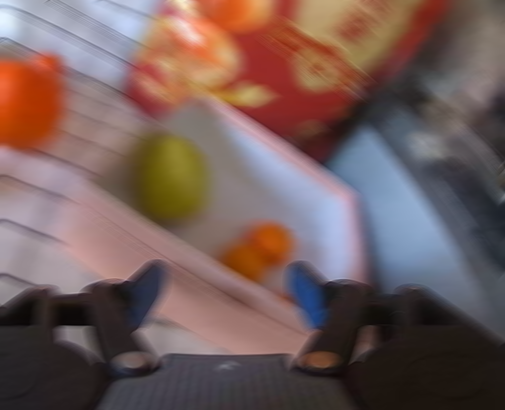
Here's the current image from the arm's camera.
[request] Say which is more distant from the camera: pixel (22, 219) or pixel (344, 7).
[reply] pixel (344, 7)
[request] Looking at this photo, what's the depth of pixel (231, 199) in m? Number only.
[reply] 0.309
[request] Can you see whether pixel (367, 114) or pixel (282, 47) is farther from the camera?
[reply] pixel (367, 114)
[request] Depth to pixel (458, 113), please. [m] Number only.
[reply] 0.330
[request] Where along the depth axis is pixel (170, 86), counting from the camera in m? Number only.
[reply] 0.319
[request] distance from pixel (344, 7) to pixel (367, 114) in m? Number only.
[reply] 0.136
